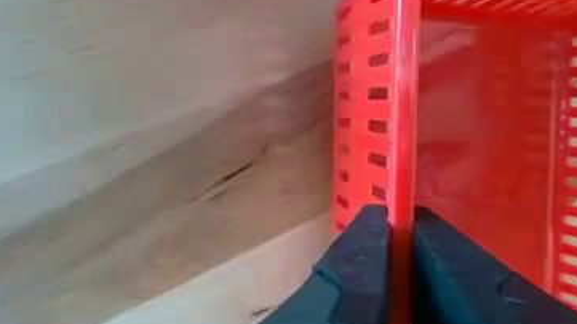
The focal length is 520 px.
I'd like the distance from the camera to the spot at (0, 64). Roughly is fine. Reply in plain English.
From the lens, the spot at (0, 64) is about 133 millimeters away.

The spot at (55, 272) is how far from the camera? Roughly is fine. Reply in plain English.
The scene depth at the spot at (55, 272) is 141 millimeters.

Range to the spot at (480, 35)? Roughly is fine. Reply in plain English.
The spot at (480, 35) sits 168 millimeters from the camera.

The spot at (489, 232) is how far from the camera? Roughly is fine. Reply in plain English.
The scene depth at the spot at (489, 232) is 173 millimeters.

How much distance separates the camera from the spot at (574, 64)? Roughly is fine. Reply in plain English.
The scene depth at the spot at (574, 64) is 172 millimeters.

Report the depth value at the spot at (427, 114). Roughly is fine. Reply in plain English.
The distance between the camera and the spot at (427, 114) comes out to 166 millimeters.

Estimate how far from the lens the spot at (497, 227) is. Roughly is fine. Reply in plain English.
Along the camera's viewing axis, the spot at (497, 227) is 174 millimeters out.

